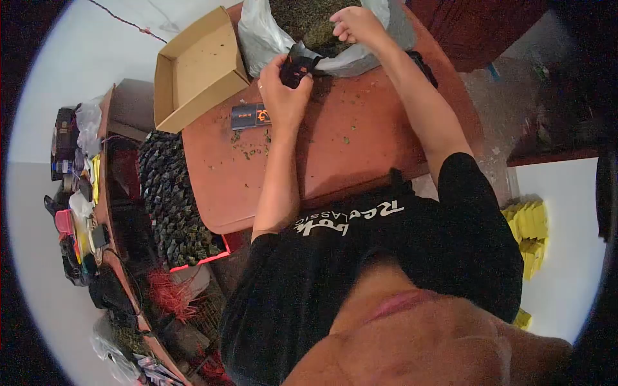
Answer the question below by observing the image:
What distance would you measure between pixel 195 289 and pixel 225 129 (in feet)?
3.15

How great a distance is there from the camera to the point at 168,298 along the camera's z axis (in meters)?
0.72

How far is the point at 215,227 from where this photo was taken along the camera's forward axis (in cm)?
47.7

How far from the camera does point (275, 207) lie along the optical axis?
1.180 feet

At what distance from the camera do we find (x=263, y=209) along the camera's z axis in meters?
0.36

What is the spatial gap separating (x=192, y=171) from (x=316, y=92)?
1.242 ft

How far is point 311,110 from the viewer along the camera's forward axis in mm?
396

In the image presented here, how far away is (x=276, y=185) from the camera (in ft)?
1.16

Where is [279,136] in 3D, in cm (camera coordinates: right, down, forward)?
(-5.1, -9.3, 32.0)

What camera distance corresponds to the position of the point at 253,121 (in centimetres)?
41.4

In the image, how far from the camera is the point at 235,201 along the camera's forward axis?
0.44m

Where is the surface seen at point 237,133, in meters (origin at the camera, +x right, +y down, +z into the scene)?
(-0.168, -0.135, 0.423)

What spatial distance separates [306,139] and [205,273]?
3.560ft

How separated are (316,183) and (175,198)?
48.6cm

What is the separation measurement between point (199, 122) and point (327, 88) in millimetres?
341

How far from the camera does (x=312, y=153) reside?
0.40 metres

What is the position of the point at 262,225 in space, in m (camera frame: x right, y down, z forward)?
(-0.091, 0.064, 0.366)
